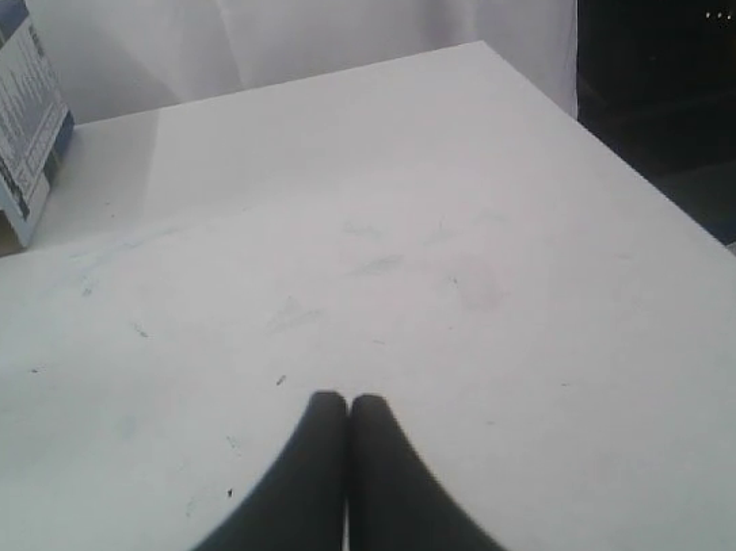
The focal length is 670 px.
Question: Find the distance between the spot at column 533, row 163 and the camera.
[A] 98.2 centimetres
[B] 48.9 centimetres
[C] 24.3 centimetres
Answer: [B] 48.9 centimetres

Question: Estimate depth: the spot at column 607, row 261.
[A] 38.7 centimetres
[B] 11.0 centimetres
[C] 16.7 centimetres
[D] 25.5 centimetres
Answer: [A] 38.7 centimetres

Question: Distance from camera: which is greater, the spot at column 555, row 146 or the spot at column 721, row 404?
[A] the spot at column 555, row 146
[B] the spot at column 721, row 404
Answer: [A] the spot at column 555, row 146

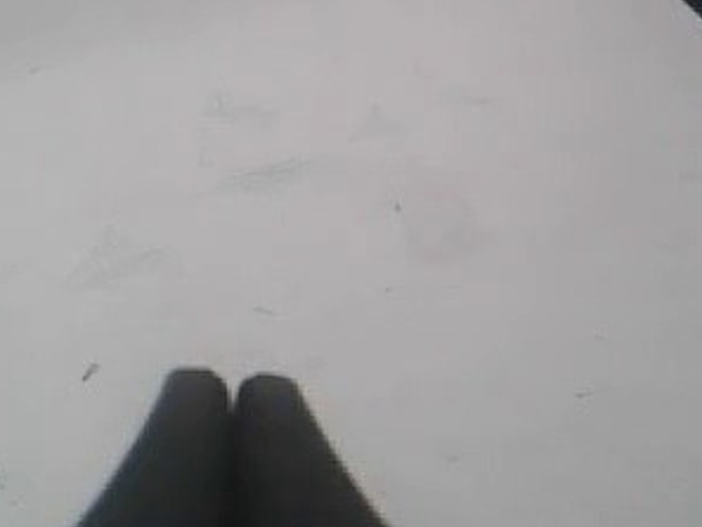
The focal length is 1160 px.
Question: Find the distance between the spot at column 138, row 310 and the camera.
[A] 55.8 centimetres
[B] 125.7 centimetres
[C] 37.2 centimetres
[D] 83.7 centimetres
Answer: [C] 37.2 centimetres

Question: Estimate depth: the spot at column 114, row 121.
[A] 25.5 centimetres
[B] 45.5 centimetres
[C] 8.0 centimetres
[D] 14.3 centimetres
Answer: [B] 45.5 centimetres

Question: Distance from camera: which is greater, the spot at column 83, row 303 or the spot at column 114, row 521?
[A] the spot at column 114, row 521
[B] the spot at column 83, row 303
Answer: [B] the spot at column 83, row 303

